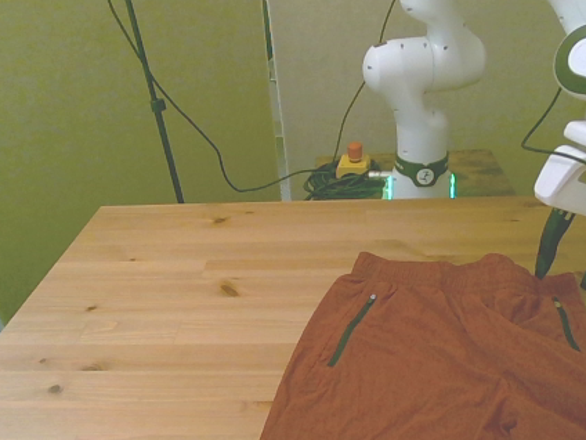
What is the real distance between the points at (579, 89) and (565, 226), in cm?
17.0
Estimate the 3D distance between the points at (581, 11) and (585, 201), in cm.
29.3
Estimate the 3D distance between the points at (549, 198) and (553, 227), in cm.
5.2
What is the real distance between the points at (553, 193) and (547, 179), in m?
0.019
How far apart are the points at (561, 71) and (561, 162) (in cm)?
12.2
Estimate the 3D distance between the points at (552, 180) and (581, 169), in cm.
3.6
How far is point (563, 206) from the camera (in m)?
0.670
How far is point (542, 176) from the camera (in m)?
0.671
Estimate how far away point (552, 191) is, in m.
0.652
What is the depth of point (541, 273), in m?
0.712
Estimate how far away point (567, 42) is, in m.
0.672
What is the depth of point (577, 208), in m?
0.672
